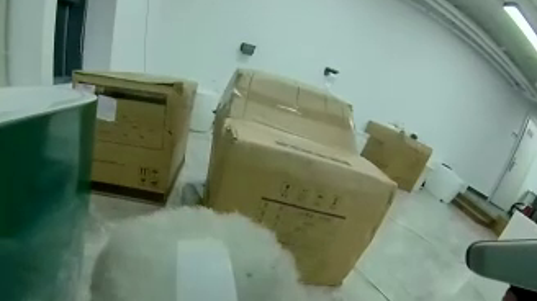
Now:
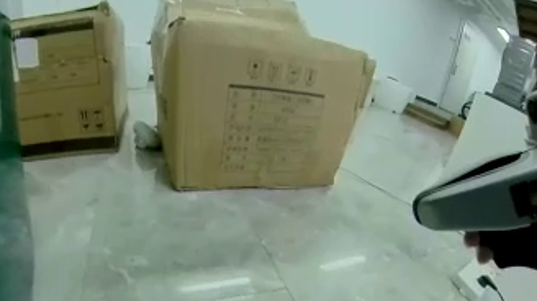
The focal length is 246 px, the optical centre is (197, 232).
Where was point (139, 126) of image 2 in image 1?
[187, 188]
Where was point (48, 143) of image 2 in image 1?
[109, 184]
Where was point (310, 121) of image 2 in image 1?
[327, 235]
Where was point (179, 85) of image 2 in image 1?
[221, 185]
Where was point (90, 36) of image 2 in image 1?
[162, 111]
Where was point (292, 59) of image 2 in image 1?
[320, 187]
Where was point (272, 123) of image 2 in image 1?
[293, 231]
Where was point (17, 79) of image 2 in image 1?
[94, 127]
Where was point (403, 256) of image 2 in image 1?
out of view
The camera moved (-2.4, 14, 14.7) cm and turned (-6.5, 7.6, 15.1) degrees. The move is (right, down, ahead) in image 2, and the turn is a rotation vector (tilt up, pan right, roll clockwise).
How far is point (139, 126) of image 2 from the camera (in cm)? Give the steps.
In image 1: (187, 188)
Lens distortion: too large to triangulate
Depth ≈ 94.3 cm
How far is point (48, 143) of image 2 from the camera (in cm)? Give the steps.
In image 1: (109, 184)
Lens distortion: too large to triangulate
Depth ≈ 84.1 cm
